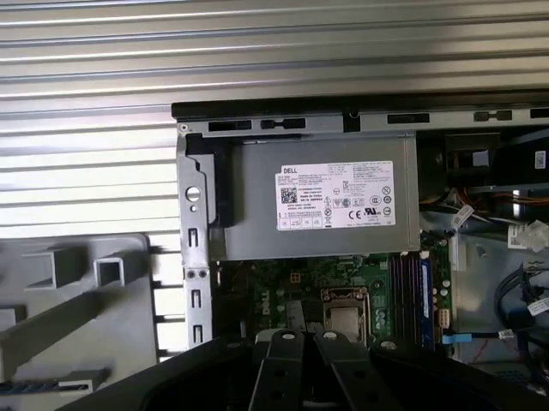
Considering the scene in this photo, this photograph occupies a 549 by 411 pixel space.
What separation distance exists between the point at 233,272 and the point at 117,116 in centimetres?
21.9

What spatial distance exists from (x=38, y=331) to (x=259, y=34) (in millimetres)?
360

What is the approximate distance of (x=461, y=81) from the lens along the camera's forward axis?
0.37 meters

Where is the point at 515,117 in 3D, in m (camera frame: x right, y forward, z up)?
(0.154, 0.214, 0.058)

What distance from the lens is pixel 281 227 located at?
22.4cm

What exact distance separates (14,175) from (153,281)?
0.20m

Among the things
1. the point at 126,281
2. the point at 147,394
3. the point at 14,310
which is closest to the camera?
the point at 147,394

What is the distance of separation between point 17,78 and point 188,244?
0.33 metres

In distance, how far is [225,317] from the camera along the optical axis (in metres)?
0.23

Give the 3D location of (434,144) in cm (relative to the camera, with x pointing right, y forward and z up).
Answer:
(17.6, 37.3, 7.2)

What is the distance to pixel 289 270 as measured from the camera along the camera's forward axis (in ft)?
1.20

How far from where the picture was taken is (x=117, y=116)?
0.38m

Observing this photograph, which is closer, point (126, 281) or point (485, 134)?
point (485, 134)

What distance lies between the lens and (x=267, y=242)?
0.22 m

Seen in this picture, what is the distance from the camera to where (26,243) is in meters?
0.38

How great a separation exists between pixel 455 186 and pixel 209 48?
29.8cm

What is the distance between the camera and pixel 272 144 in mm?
222

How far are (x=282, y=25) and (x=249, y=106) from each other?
0.700 ft

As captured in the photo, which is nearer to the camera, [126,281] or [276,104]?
[276,104]

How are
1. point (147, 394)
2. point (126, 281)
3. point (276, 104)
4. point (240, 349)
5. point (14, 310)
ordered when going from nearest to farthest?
point (147, 394) < point (240, 349) < point (276, 104) < point (126, 281) < point (14, 310)

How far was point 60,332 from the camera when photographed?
31.5 centimetres

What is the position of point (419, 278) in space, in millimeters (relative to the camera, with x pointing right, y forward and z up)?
(150, 353, -73)

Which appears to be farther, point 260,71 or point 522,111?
point 260,71
